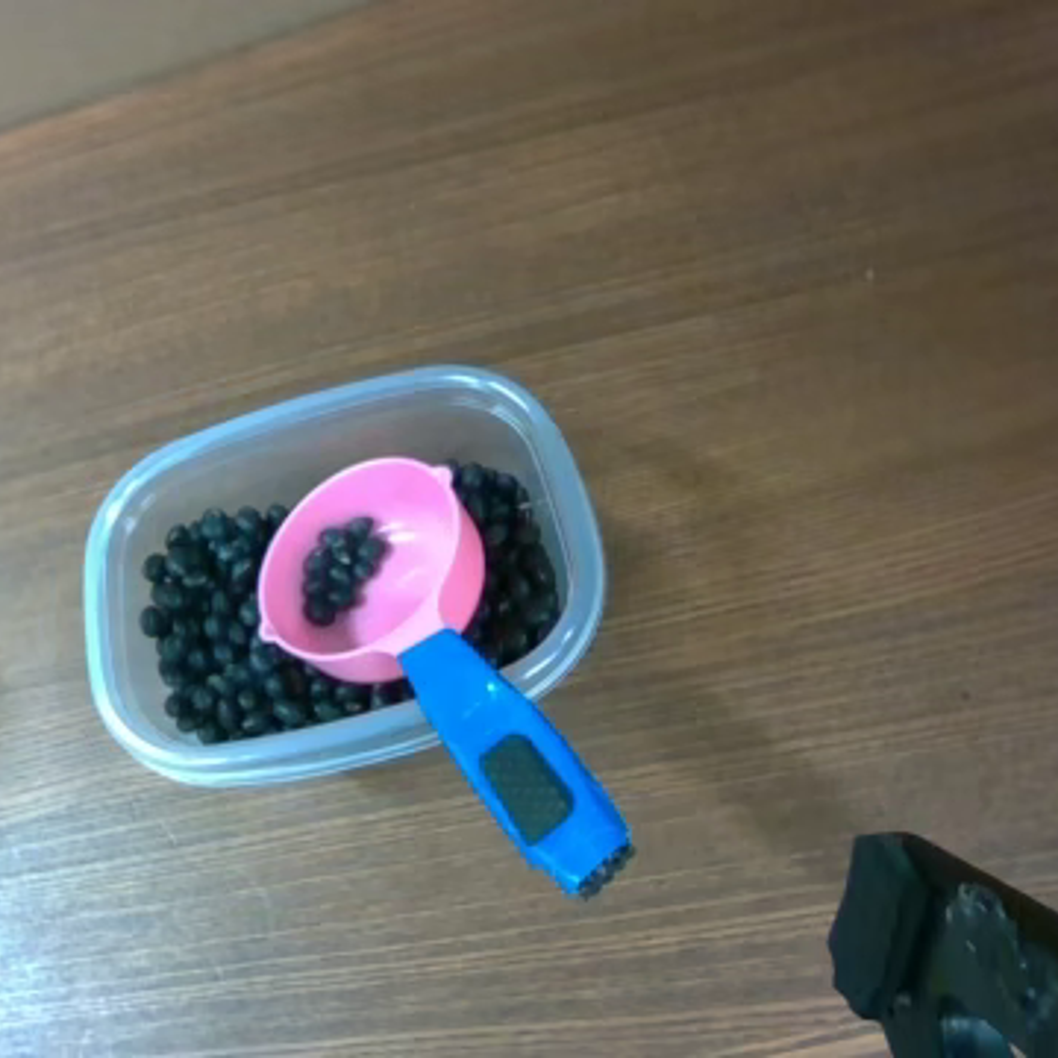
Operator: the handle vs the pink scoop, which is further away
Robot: The pink scoop.
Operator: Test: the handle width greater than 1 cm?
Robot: Yes.
